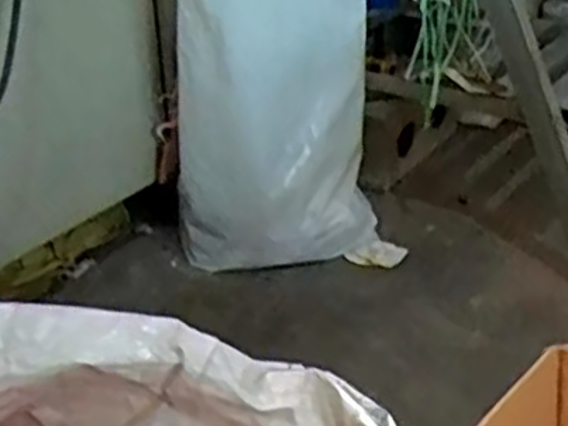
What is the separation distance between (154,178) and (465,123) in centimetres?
76.6

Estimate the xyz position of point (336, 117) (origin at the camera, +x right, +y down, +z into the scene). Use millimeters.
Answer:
(91, -165, 1457)

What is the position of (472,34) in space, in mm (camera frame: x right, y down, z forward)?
(330, -312, 1453)

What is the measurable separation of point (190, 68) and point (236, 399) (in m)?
0.686

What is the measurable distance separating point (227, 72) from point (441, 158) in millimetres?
632

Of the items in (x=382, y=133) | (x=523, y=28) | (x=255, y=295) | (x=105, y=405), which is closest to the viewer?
(x=105, y=405)

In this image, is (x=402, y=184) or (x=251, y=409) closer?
(x=251, y=409)

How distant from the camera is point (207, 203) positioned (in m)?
1.444

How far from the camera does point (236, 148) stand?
55.73 inches

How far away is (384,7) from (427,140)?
334mm

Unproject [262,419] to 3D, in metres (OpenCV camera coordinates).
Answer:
(-0.020, 0.198, 0.811)

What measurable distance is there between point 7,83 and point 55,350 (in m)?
0.505

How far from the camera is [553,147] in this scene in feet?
4.558

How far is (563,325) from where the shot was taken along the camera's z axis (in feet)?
4.433

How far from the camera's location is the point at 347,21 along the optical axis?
1416 mm

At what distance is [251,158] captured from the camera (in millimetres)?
1427

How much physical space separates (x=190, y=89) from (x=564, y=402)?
78.4 cm

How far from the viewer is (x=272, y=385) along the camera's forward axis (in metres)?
0.808

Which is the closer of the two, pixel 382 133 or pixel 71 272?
pixel 71 272

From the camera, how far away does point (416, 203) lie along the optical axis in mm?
1708

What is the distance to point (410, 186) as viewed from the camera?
5.746ft

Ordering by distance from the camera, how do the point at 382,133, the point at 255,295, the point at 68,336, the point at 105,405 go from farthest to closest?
the point at 382,133
the point at 255,295
the point at 105,405
the point at 68,336

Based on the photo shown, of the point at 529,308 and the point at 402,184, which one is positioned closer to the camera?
the point at 529,308
